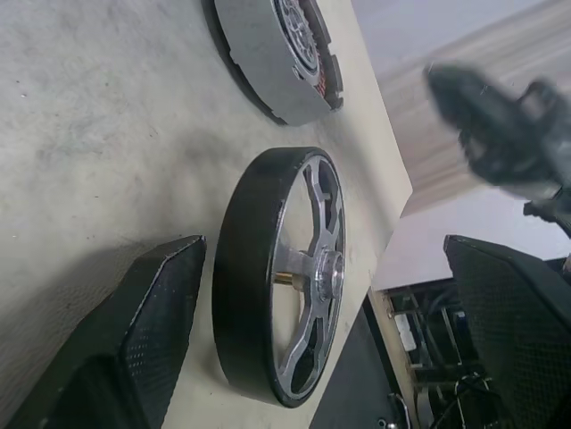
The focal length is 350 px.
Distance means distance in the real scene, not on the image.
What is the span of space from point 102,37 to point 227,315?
0.08 meters

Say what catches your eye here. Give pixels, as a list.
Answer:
- rotor (286, 277)

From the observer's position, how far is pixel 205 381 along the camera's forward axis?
0.306 ft

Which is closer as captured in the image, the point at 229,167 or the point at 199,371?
the point at 199,371

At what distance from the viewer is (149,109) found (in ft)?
0.34

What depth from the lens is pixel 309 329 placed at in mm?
121

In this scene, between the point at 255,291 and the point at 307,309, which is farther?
the point at 307,309

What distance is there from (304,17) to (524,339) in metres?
0.17

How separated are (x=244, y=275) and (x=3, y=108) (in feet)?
0.20

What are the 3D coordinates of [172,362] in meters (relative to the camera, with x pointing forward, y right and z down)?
(0.080, -0.026, 0.033)

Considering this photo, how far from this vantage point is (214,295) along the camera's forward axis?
0.09m

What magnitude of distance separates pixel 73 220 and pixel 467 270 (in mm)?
94

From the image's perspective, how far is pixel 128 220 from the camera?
0.284 ft

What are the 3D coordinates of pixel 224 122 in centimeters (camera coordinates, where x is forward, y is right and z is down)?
(13.6, -2.4, -3.6)

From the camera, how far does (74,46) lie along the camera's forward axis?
88 millimetres

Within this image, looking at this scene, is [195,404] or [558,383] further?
[195,404]

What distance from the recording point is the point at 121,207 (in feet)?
0.28

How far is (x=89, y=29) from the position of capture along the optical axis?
9.3 centimetres
